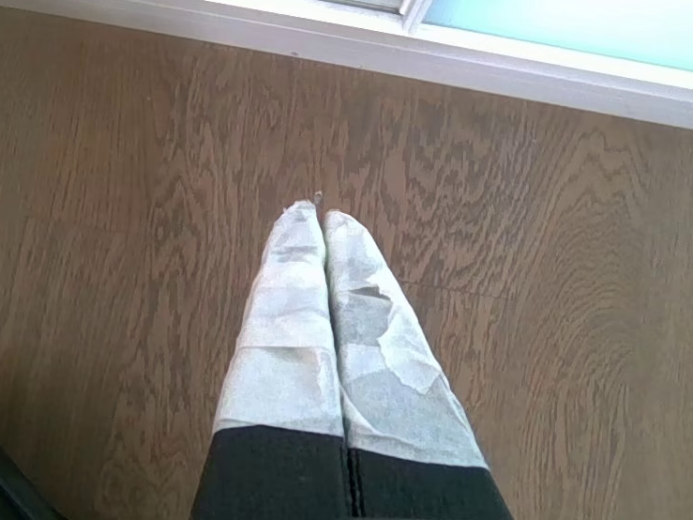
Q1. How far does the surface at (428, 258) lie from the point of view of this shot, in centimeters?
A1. 64.6 cm.

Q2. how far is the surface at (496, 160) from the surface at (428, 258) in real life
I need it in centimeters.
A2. 13.0 cm.

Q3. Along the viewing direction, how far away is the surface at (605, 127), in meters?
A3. 0.693 m.

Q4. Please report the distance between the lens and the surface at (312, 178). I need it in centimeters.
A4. 63.4 cm.

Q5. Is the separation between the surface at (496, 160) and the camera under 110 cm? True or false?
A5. True.

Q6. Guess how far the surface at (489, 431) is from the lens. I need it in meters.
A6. 0.641 m.

